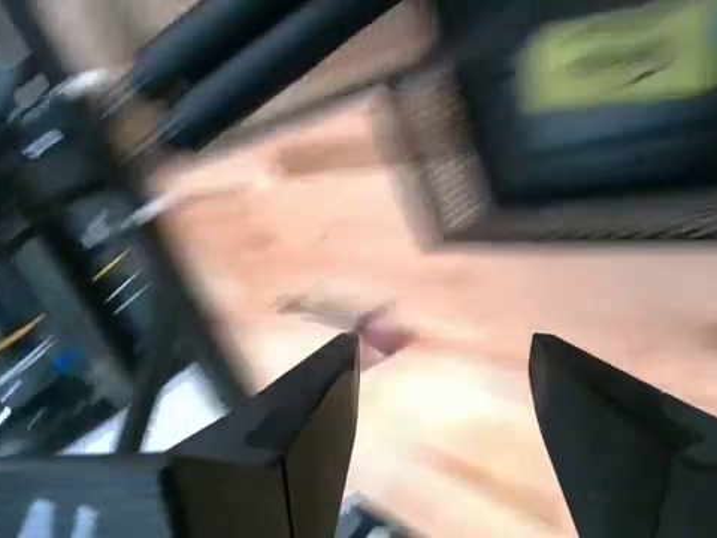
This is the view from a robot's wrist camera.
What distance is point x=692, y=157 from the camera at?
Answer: The z-distance from the camera to point x=692, y=157 is 12.0 centimeters.
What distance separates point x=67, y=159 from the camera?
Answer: The depth of point x=67, y=159 is 41.5 centimeters.
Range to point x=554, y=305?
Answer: Point x=554, y=305 sits 18.0 centimeters from the camera.
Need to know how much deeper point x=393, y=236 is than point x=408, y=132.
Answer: How much farther point x=393, y=236 is than point x=408, y=132 from the camera: 4.0 centimeters.
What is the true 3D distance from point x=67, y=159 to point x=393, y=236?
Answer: The real-world distance between point x=67, y=159 and point x=393, y=236 is approximately 32.3 centimeters.
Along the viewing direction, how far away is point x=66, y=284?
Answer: Point x=66, y=284 is at a depth of 73.6 centimeters.
